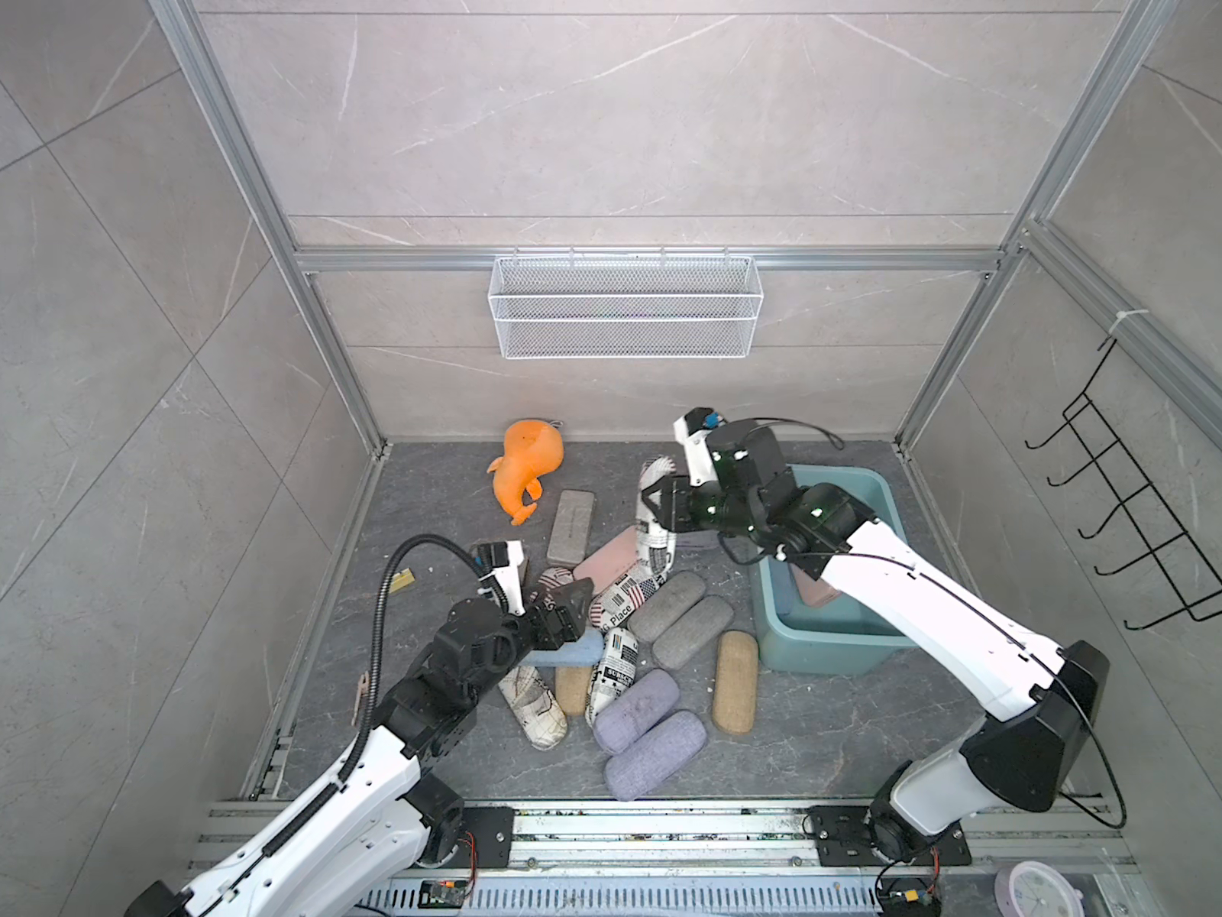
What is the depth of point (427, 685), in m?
0.61
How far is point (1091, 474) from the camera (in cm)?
75.6
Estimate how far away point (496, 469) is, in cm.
112.5
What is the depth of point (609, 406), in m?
1.20
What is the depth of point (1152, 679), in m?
0.72
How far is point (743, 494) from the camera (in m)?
0.56
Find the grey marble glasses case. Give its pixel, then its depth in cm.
(577, 507), 108.2 cm
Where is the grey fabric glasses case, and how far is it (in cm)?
(701, 625), 91.6 cm
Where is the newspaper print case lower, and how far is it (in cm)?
(618, 669), 86.0 cm
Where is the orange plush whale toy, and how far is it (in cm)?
(532, 449), 111.4 cm
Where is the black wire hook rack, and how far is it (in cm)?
(1197, 586), 66.1 cm
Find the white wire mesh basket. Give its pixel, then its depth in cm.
(541, 312), 90.1 cm
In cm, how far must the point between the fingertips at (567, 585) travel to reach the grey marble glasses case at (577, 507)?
33.1
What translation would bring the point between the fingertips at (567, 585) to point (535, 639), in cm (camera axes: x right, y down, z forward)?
-3.0, 4.9, -9.2
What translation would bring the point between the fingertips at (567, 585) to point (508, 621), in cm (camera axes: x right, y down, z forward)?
-6.1, 2.5, -10.2
